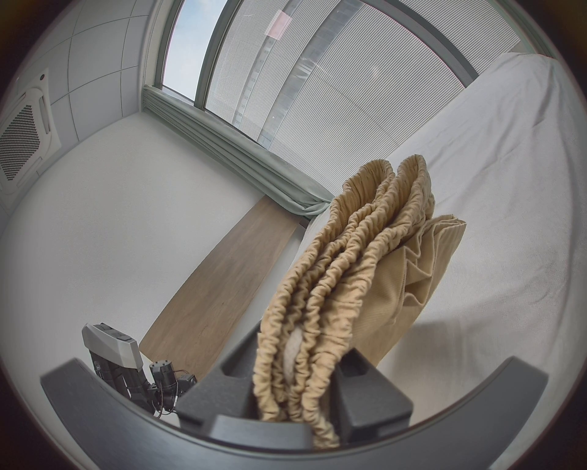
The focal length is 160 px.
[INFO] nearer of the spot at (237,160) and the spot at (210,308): spot at (210,308)
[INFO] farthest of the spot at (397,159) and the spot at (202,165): spot at (202,165)
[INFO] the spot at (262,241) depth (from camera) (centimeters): 115.1
